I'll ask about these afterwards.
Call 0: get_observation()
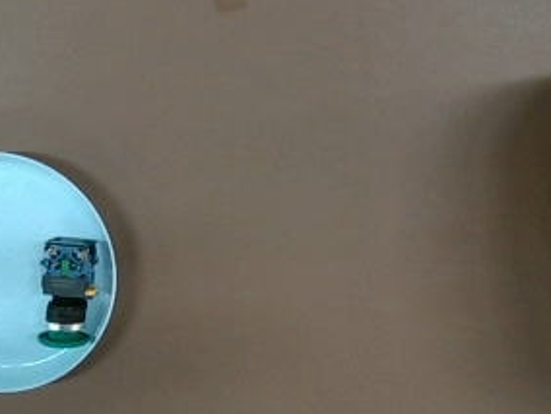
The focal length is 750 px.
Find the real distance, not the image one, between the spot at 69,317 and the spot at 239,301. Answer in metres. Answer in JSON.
{"value_m": 0.127}
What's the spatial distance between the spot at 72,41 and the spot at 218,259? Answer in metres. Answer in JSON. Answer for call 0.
{"value_m": 0.197}
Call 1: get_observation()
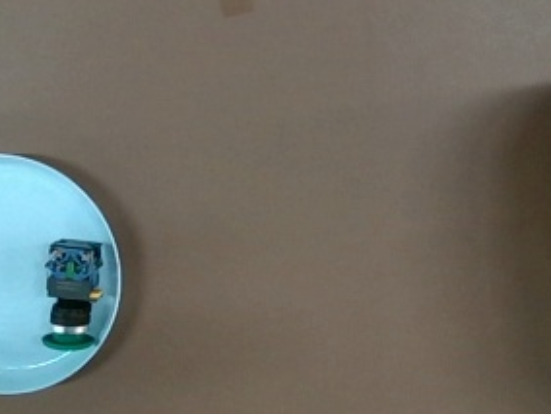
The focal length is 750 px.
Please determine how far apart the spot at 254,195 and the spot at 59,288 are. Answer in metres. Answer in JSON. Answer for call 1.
{"value_m": 0.159}
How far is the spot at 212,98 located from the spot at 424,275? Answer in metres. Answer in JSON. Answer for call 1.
{"value_m": 0.207}
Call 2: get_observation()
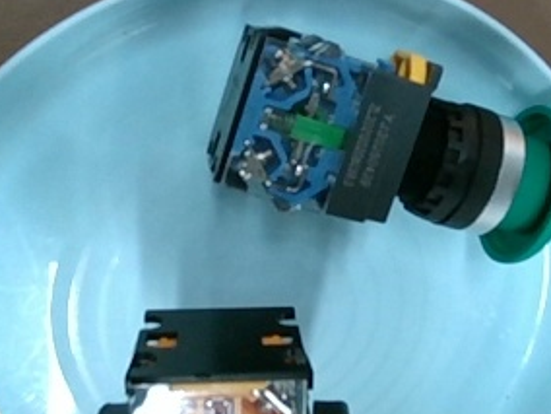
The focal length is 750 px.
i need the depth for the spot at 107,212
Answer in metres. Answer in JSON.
{"value_m": 0.184}
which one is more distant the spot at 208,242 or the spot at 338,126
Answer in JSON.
{"value": "spot at 208,242"}
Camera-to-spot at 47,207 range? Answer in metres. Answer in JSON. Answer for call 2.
{"value_m": 0.180}
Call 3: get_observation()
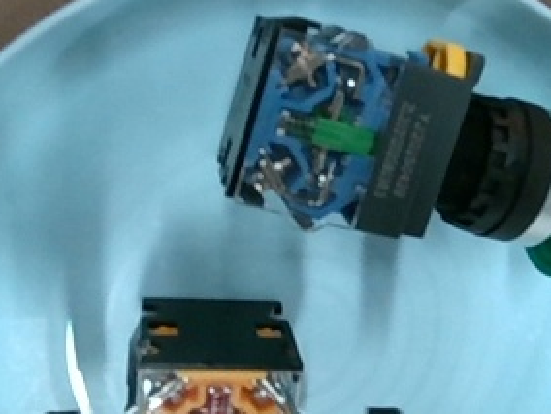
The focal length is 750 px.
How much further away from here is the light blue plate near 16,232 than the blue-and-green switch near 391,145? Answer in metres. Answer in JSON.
{"value_m": 0.026}
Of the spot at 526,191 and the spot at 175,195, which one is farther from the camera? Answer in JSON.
{"value": "spot at 175,195"}
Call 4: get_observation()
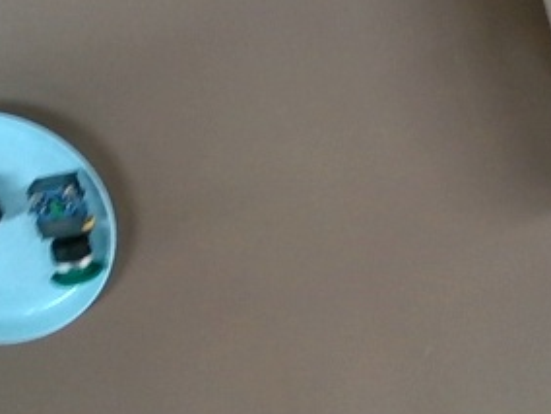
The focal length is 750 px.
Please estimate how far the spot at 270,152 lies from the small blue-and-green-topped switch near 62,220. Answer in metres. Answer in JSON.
{"value_m": 0.156}
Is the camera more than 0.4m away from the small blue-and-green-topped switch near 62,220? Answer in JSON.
{"value": true}
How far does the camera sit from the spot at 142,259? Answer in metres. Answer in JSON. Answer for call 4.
{"value_m": 0.583}
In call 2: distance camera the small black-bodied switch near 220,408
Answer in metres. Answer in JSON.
{"value_m": 0.136}
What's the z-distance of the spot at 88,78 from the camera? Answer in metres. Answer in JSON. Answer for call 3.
{"value_m": 0.150}
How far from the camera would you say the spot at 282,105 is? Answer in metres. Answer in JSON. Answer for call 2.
{"value_m": 0.154}
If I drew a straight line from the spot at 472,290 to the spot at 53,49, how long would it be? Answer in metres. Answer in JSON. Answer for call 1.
{"value_m": 0.364}
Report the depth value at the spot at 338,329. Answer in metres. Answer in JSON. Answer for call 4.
{"value_m": 0.617}
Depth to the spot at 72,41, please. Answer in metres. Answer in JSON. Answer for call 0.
{"value_m": 0.557}
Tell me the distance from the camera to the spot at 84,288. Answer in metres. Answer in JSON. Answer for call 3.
{"value_m": 0.169}
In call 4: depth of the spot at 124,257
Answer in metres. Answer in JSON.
{"value_m": 0.582}
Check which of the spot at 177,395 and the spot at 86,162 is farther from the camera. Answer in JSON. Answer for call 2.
{"value": "spot at 86,162"}
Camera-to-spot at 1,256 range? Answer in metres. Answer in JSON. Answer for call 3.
{"value_m": 0.161}
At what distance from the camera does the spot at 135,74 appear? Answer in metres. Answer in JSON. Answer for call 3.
{"value_m": 0.152}
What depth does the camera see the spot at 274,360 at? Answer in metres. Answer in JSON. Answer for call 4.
{"value_m": 0.626}
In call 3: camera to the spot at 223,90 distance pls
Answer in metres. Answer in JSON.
{"value_m": 0.157}
